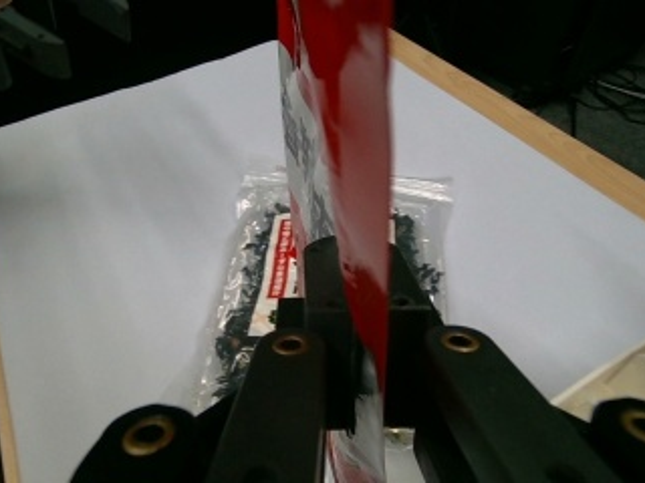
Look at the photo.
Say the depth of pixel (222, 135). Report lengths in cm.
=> Approximately 47.5 cm.
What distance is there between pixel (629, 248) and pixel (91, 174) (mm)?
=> Looks like 500 mm.
